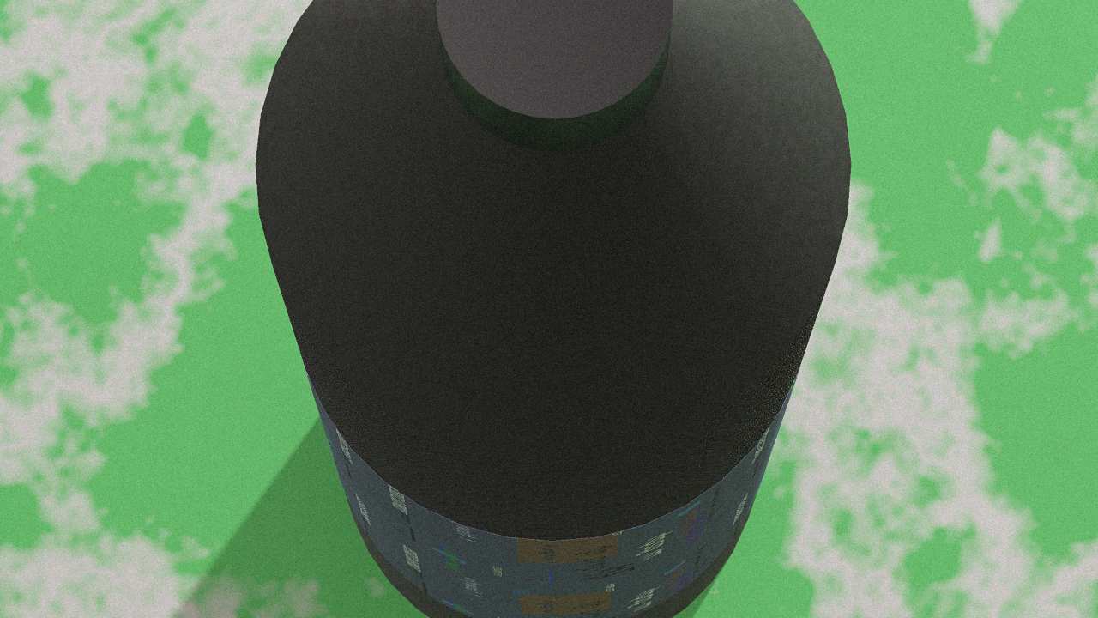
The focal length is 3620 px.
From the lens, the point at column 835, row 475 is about 760 millimeters away.
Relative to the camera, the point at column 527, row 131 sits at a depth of 462 millimeters.
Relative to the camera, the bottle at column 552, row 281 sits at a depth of 495 millimeters.
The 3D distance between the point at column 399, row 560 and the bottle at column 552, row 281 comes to 210 millimeters.
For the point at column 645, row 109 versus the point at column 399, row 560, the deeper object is the point at column 399, row 560.
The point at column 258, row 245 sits 770 millimeters from the camera.
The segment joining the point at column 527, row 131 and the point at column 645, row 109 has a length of 18 millimeters.
